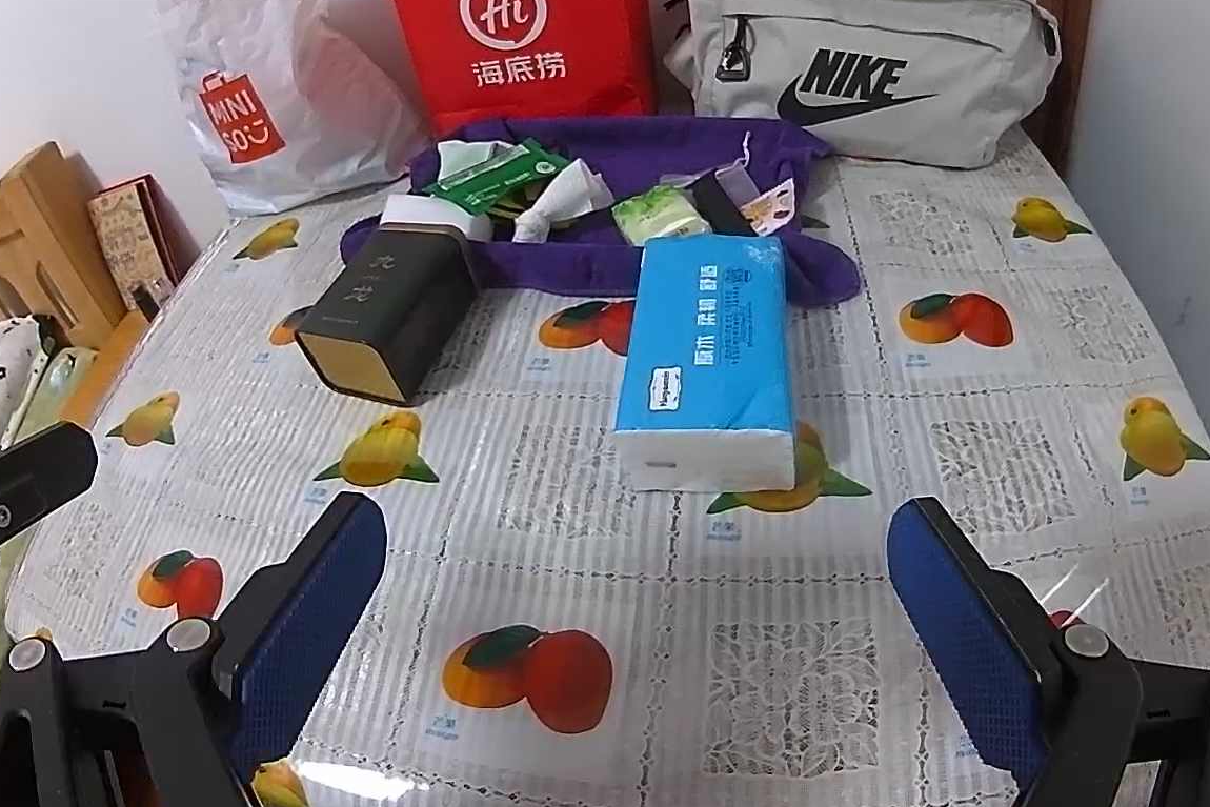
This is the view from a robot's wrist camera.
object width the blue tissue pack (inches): 3.4
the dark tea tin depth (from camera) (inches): 15.3
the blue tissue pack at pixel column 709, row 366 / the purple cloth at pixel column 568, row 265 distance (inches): 6.6
